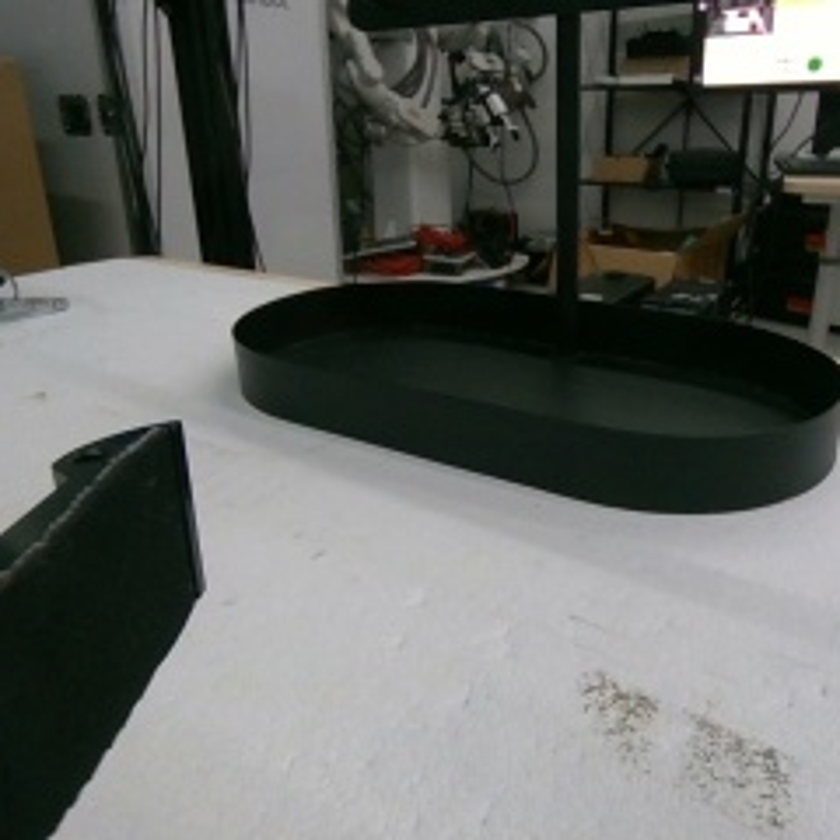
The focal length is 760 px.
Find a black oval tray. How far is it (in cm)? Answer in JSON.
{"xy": [540, 449], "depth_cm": 27.7}
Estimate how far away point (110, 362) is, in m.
0.43
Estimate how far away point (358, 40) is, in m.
2.81
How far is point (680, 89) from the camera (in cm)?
294.9
